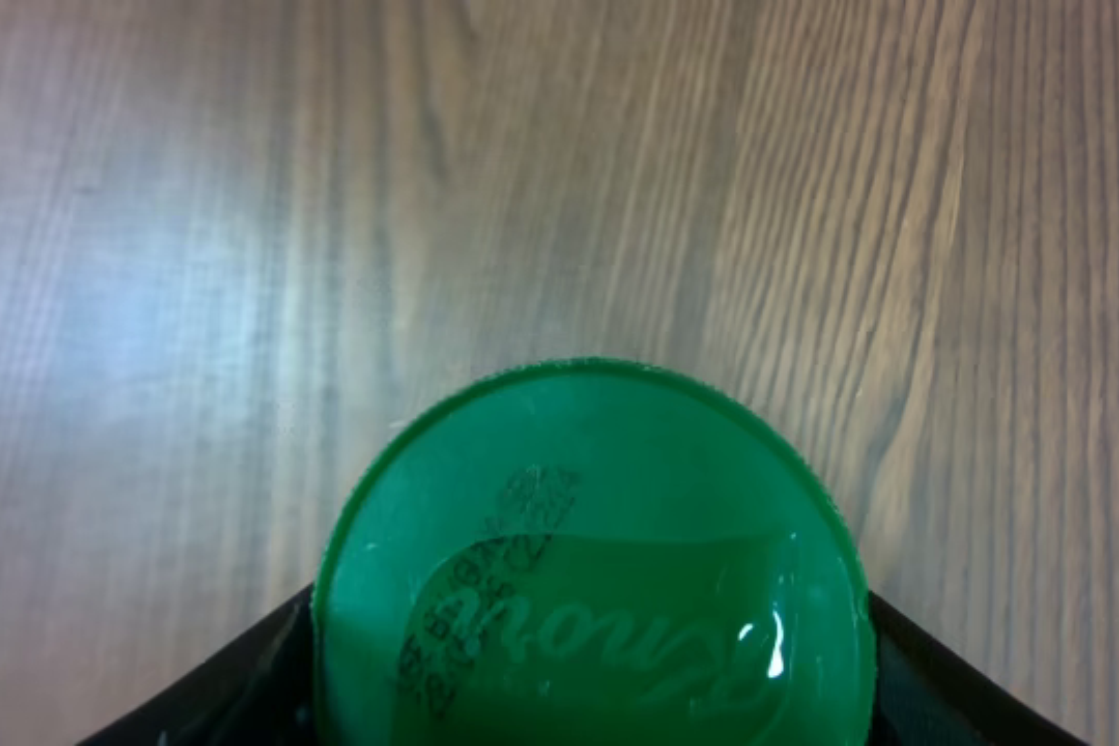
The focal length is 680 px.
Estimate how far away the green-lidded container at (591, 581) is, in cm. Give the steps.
Actual size ≈ 6.0 cm
Edges: (326, 552), (854, 552)
Apparent size = 854 - 326 = 528 px
Depth = focal length * actual size / apparent size = 680 * 6.0 / 528 = 7.7 cm
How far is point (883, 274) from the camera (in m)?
0.214
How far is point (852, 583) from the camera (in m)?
0.073
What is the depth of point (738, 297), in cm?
21.6
